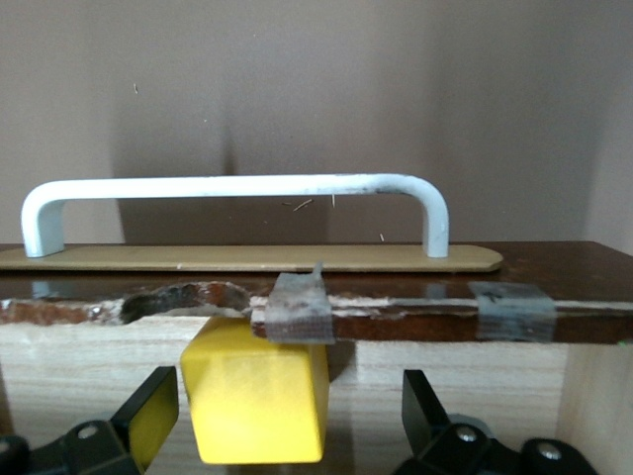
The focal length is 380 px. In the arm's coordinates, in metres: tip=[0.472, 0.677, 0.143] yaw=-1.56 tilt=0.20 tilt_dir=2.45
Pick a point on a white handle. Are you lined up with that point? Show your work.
White handle: at (233, 189)
Where the gripper would land: (293, 378)
Offset right in the image ~ -0.018 m
Offset up in the image ~ 0.082 m
Image right, in the arm's axes = (cos(yaw), sin(yaw)) = (cos(-1.56), sin(-1.56)) = (0.011, -1.000)
Image up, in the arm's axes = (-sin(yaw), cos(yaw)) = (1.000, 0.011)
Move = offset right * image right + offset up * image up = -0.018 * (0.011, -1.000) + 0.082 * (1.000, 0.011) = (0.082, 0.019) m
Target = tip + move = (0.472, 0.677) + (0.082, 0.019) = (0.554, 0.696) m
Distance to move = sqrt(0.082**2 + 0.019**2) = 0.084 m
Lined up (within 0.02 m)? 0.084 >= 0.02, so no
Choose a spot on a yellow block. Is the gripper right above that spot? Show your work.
Yellow block: at (259, 401)
Where the gripper would land: (293, 378)
Offset right in the image ~ -0.008 m
Offset up in the image ~ 0.007 m, after correcting for the viewing angle (in raw pixels, the point is below the landing spot)
Image right, in the arm's axes = (cos(yaw), sin(yaw)) = (cos(-1.56), sin(-1.56)) = (0.011, -1.000)
Image up, in the arm's axes = (-sin(yaw), cos(yaw)) = (1.000, 0.011)
Move = offset right * image right + offset up * image up = -0.008 * (0.011, -1.000) + 0.007 * (1.000, 0.011) = (0.007, 0.008) m
Target = tip + move = (0.472, 0.677) + (0.007, 0.008) = (0.479, 0.685) m
Distance to move = sqrt(0.007**2 + 0.008**2) = 0.011 m
Lined up (within 0.02 m)? 0.011 < 0.02, so yes
